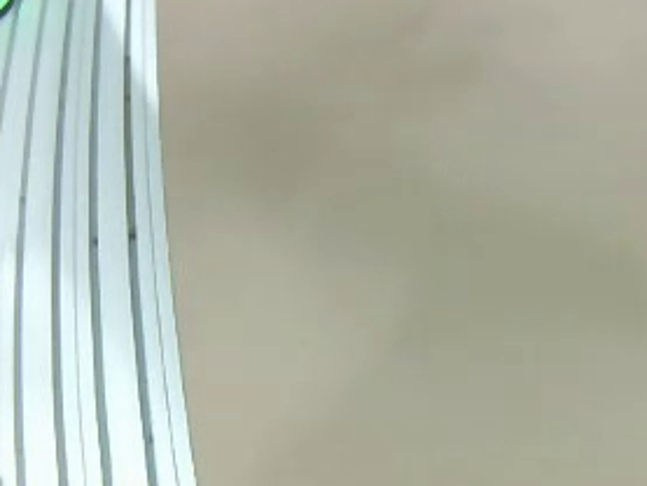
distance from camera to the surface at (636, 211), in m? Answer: roughly 0.443m
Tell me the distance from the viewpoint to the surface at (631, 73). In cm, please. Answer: roughly 50.8cm
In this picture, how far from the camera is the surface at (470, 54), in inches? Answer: roughly 20.5in
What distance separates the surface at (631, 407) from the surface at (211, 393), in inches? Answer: roughly 7.8in
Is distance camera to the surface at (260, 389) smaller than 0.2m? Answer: no
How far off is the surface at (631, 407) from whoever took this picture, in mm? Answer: roughly 373mm
